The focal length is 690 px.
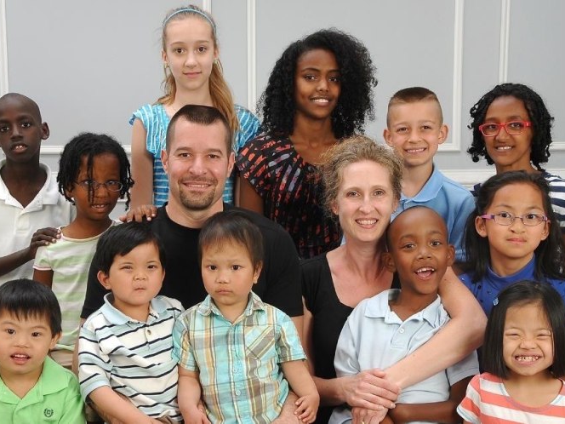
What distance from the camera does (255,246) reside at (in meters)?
1.99

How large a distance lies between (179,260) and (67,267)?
43 centimetres

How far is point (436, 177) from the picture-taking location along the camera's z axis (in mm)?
2539

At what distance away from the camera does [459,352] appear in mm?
2042

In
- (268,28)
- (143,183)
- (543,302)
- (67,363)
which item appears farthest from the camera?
(268,28)

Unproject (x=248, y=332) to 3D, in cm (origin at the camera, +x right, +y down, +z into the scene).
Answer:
(-10, 34, 197)

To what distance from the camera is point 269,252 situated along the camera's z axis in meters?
2.21

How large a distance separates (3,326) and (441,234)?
1284 mm

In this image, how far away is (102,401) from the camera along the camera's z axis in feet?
6.21

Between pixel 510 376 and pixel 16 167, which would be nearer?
pixel 510 376

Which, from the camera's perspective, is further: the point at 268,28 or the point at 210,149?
the point at 268,28

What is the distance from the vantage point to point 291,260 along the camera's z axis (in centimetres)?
222

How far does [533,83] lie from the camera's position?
3886 millimetres

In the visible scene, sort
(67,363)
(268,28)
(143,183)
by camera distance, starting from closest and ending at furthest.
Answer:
(67,363), (143,183), (268,28)

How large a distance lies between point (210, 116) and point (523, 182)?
3.35 feet

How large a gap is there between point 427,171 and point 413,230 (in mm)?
527

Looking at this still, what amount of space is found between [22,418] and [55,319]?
0.28 metres

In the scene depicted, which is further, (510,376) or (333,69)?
(333,69)

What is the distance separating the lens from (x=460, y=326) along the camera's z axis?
81.4 inches

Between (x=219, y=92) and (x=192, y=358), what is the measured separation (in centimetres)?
124

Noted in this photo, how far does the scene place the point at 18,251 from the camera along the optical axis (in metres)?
2.53

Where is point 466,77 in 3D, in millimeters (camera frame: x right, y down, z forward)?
(1019, -742, 3853)

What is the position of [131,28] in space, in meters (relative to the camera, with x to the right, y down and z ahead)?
(-0.85, -1.03, 3.88)
